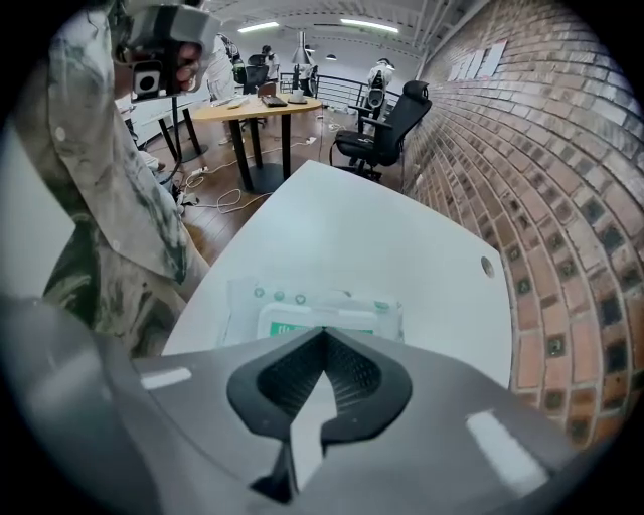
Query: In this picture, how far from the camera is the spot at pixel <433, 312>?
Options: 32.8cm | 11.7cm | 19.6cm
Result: 19.6cm
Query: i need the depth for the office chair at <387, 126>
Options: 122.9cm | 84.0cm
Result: 84.0cm
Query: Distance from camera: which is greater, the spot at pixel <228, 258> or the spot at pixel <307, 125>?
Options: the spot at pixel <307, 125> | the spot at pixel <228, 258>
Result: the spot at pixel <307, 125>
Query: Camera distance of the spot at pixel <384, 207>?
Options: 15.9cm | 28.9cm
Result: 28.9cm
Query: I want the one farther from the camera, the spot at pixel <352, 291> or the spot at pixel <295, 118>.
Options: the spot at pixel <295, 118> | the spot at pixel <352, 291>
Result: the spot at pixel <295, 118>
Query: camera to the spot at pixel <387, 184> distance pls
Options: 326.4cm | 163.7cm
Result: 163.7cm
